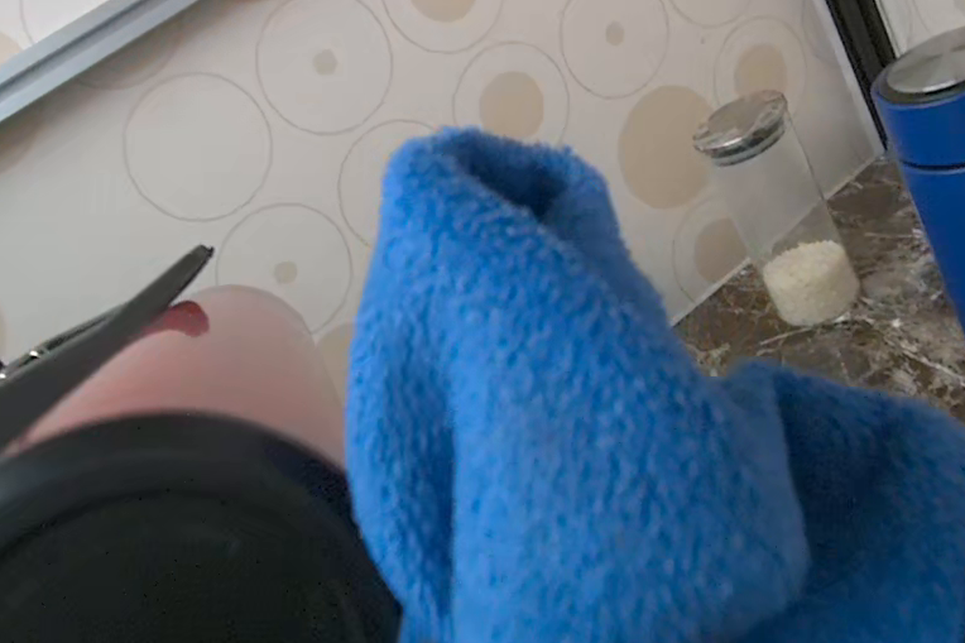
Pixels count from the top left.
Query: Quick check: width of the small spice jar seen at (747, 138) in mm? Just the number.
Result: 62
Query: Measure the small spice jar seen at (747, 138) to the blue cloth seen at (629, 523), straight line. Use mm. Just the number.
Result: 520
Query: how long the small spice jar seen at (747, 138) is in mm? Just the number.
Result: 166
